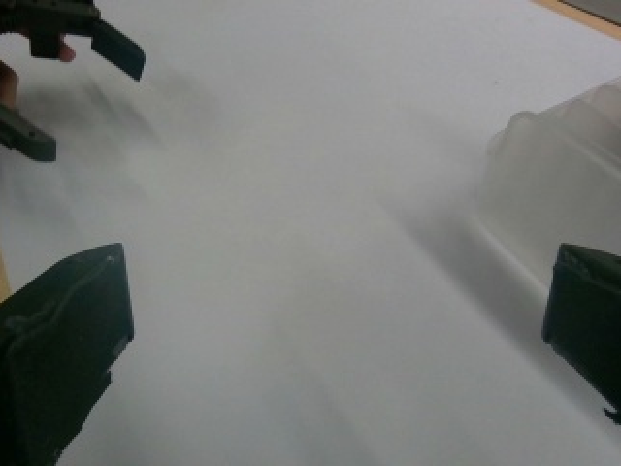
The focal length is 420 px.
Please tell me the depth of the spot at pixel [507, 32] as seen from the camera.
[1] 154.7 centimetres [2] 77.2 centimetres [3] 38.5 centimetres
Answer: 3
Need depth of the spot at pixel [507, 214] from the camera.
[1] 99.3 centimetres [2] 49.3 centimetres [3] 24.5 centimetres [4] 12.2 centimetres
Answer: 3
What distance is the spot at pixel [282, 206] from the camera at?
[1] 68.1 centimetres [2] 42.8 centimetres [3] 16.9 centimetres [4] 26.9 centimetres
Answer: 4
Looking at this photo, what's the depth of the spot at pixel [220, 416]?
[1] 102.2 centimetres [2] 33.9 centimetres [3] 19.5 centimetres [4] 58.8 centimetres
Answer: 3
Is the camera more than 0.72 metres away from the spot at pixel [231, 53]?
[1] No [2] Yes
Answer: 1
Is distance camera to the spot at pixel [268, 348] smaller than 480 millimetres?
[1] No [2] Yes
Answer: 2
